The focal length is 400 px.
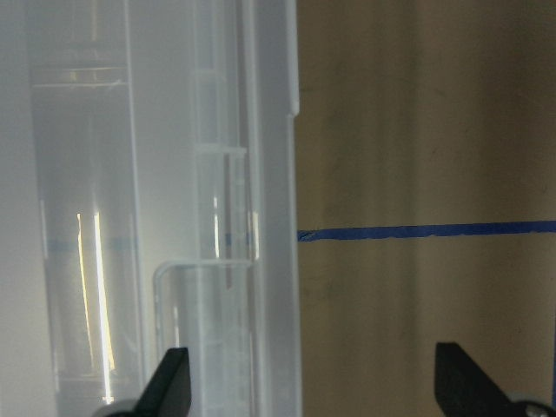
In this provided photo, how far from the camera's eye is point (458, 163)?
338 mm

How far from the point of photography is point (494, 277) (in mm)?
349

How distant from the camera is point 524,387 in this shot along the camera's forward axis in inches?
14.19

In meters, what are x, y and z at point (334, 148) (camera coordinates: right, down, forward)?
(0.045, -0.050, 0.334)

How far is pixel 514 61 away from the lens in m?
0.33

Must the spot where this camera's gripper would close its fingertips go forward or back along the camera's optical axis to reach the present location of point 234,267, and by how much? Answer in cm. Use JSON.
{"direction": "forward", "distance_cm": 4.6}

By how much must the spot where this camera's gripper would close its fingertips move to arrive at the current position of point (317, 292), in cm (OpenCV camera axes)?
(2.1, 1.4, 18.6)

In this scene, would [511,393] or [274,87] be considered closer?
[274,87]

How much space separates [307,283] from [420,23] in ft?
0.76

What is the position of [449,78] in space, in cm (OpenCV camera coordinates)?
(13.9, -10.6, 33.0)

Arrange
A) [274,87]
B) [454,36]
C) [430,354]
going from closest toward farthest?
1. [274,87]
2. [454,36]
3. [430,354]

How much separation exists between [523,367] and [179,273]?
32.5cm

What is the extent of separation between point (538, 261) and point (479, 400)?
0.29 m

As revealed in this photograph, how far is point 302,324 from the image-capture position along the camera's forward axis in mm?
350

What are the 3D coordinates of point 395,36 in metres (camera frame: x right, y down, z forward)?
(0.093, -0.138, 0.326)

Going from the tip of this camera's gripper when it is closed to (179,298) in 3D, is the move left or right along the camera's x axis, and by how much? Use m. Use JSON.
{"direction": "left", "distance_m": 0.065}

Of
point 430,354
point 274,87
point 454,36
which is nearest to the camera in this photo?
point 274,87

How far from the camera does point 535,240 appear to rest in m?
0.35

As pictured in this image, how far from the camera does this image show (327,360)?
1.158ft

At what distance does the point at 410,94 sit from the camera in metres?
0.33

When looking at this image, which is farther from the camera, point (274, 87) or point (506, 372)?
point (506, 372)

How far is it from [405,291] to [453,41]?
211 mm

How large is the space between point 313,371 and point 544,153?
27.1cm

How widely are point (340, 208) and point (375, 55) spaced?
0.419 ft

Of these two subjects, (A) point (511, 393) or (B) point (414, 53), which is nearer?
(B) point (414, 53)

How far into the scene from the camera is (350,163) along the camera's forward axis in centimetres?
33.5

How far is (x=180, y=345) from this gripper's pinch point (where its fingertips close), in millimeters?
93
